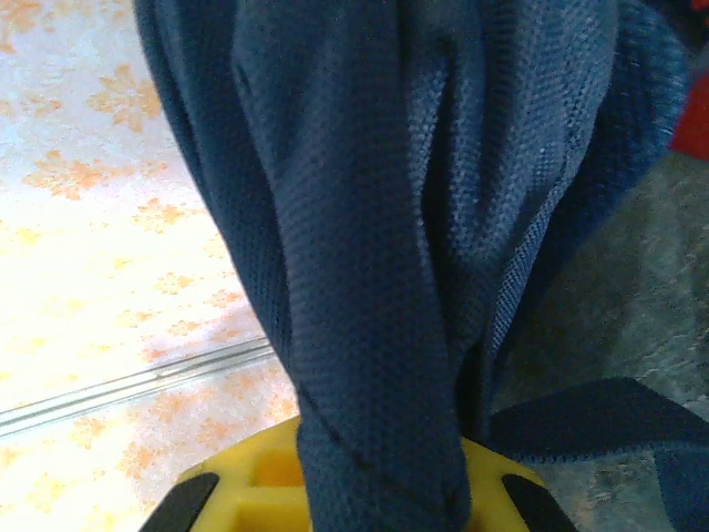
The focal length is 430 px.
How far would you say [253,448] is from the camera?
7.1 cm

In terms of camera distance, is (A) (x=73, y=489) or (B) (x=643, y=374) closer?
(B) (x=643, y=374)

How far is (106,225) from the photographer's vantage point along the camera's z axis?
0.42 m

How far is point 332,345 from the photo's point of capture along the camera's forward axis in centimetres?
5.9

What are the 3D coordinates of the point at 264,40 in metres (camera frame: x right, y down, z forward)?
(-0.015, -0.035, 0.067)

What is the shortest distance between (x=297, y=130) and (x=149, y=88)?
1.004 feet

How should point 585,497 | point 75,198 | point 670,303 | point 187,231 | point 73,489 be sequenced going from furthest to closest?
point 73,489
point 187,231
point 75,198
point 585,497
point 670,303

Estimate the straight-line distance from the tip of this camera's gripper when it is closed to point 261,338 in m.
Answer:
0.77

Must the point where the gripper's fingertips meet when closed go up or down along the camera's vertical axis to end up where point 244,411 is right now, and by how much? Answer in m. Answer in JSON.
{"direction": "down", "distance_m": 0.234}

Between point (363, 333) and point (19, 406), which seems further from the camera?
point (19, 406)

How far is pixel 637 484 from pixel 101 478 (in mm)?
759

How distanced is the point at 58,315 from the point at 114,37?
14.78 inches

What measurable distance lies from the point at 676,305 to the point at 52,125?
38.6 centimetres

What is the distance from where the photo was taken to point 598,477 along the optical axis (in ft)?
0.66

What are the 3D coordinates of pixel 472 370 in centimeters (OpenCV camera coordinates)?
(2.5, 2.4, 9.6)

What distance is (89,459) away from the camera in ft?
2.24

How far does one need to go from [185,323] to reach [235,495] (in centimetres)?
65.3

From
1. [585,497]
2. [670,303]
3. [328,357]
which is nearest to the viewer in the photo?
[328,357]

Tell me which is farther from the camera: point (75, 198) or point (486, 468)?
point (75, 198)

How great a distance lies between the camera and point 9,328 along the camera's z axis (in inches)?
19.56

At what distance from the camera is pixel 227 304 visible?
657 mm

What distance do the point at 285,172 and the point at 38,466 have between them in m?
0.84

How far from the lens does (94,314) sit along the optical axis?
21.31 inches

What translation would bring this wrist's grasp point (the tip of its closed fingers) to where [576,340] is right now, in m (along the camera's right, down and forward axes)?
(0.098, 0.000, 0.101)

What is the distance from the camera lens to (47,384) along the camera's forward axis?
2.137 feet

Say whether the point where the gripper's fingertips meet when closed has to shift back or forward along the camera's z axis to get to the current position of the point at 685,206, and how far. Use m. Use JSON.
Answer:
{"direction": "forward", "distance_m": 0.049}

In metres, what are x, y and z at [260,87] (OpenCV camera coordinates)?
(-0.015, -0.027, 0.067)
